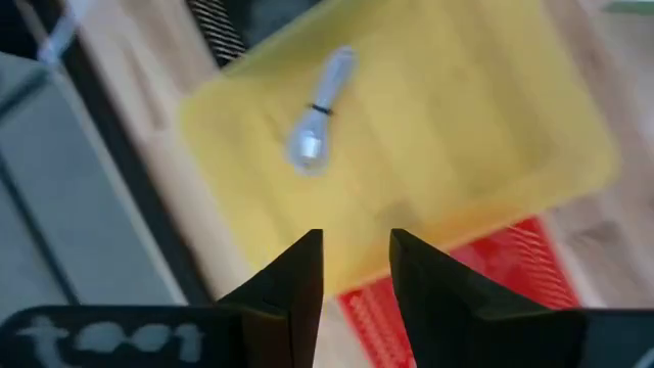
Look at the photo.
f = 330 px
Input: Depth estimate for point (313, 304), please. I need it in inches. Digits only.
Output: 3.2
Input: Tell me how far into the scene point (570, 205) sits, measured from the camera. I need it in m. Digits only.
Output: 0.260
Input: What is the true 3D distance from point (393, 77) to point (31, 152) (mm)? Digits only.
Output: 1746
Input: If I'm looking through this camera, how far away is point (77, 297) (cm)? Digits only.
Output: 144.3
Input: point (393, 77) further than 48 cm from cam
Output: Nope
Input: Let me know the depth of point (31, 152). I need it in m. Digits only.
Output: 1.403
